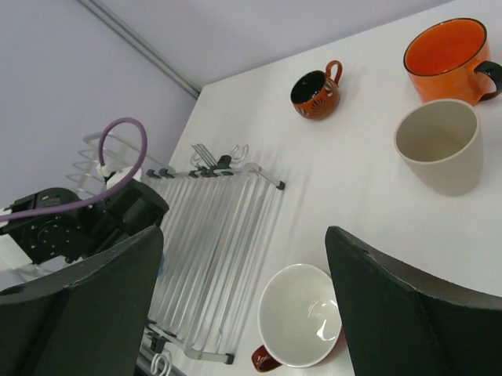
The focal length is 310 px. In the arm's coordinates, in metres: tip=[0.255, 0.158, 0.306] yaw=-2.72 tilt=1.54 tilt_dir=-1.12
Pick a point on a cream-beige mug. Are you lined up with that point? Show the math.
Cream-beige mug: at (438, 141)
Where the gripper would land if it went straight down: (413, 336)
Error right in the image ≈ 0.102 m
Error up in the image ≈ 0.191 m
Image right, in the arm's axes = (cos(yaw), sin(yaw)) = (cos(-2.72), sin(-2.72)) = (-0.912, -0.409)
Image up, in the arm's axes = (-sin(yaw), cos(yaw)) = (0.409, -0.912)
Move = error right * image right + error up * image up = 0.102 * (-0.912, -0.409) + 0.191 * (0.409, -0.912) = (-0.015, -0.216) m
Target = tip + move = (0.255, 0.158) + (-0.015, -0.216) = (0.240, -0.058) m
Distance to move = sqrt((-0.015)^2 + (-0.216)^2) = 0.217 m
Lined up (within 0.02 m)? 0.217 >= 0.02, so no
